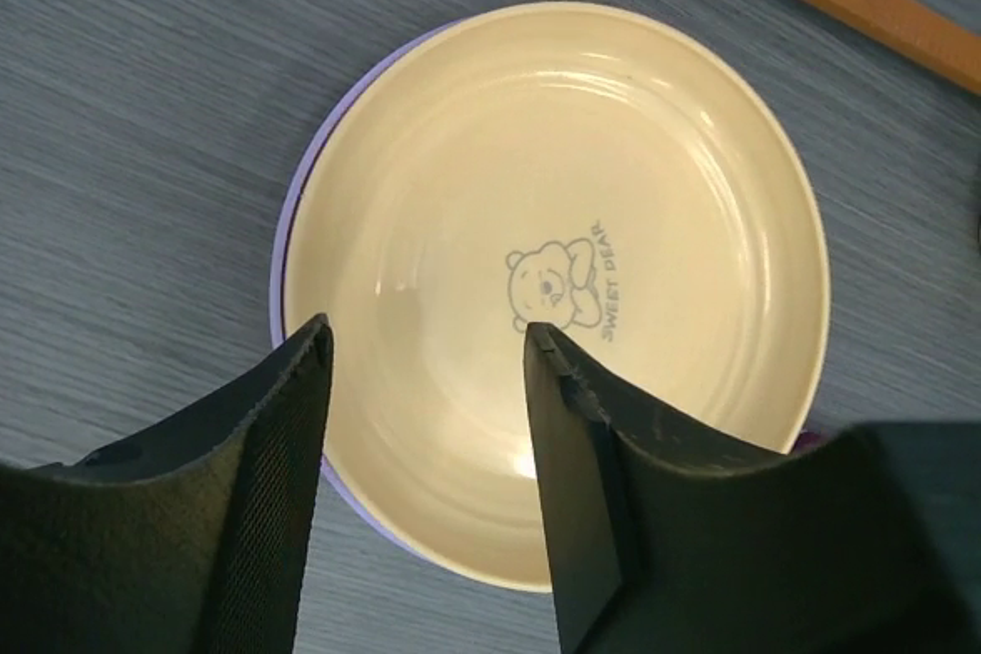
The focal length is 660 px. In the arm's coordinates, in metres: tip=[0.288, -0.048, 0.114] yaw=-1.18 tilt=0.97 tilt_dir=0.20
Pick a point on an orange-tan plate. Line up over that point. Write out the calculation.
Orange-tan plate: at (559, 162)
Going straight down, the gripper lands at: (375, 324)
Offset right in the image ≈ 0.068 m
Offset up in the image ≈ 0.060 m
Image right, in the arm's axes = (cos(yaw), sin(yaw)) = (cos(-1.18), sin(-1.18)) = (0.381, -0.925)
Image up, in the arm's axes = (-sin(yaw), cos(yaw)) = (0.925, 0.381)
Move = offset right × image right + offset up × image up = 0.068 × (0.381, -0.925) + 0.060 × (0.925, 0.381) = (0.081, -0.040) m
Goal = tip + move = (0.288, -0.048) + (0.081, -0.040) = (0.369, -0.088) m
Distance to move = √(0.081² + (-0.040)²) = 0.090 m
Lined up to begin with (within 0.02 m)? 0.090 ≥ 0.02, so no
